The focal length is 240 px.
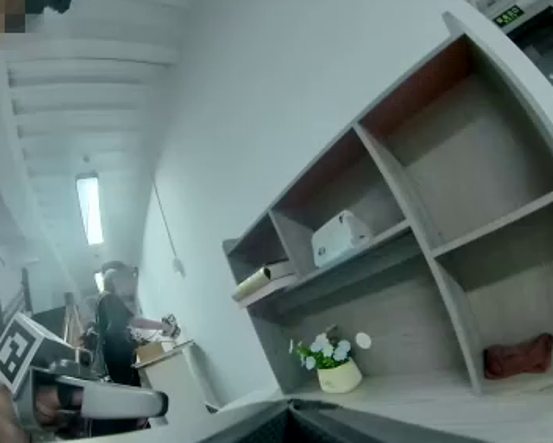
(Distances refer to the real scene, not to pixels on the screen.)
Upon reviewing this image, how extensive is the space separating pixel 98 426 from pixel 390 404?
52.5 centimetres

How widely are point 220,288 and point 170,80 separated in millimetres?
1528

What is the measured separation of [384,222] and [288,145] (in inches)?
16.19

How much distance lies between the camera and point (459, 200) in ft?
1.362

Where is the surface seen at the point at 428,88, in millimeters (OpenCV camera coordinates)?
(279, -268, 396)

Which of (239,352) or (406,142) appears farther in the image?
(239,352)

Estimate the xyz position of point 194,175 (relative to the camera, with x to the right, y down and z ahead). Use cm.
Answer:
(-47.8, -28.0, 138.4)

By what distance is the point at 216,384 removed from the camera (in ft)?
5.198

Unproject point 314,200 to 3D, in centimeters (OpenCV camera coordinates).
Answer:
(11.2, -6.4, 70.3)

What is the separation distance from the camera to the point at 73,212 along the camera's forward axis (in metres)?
2.204

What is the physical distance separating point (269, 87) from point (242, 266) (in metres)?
0.657

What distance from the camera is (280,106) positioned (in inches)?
31.51

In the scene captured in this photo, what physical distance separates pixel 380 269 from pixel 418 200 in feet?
0.622

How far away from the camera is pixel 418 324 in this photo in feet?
1.541

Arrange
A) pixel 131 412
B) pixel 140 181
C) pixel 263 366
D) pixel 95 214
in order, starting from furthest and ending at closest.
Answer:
pixel 140 181
pixel 95 214
pixel 263 366
pixel 131 412

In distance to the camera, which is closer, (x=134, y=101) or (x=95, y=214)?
(x=134, y=101)

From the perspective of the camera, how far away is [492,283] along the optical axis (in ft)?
1.174

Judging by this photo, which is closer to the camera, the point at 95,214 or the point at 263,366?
the point at 263,366

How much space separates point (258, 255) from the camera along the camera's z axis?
91.5 centimetres

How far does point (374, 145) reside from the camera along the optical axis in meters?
0.435

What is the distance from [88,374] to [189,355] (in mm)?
2213

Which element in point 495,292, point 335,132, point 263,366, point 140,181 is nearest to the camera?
point 495,292

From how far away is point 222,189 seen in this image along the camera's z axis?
3.744 ft
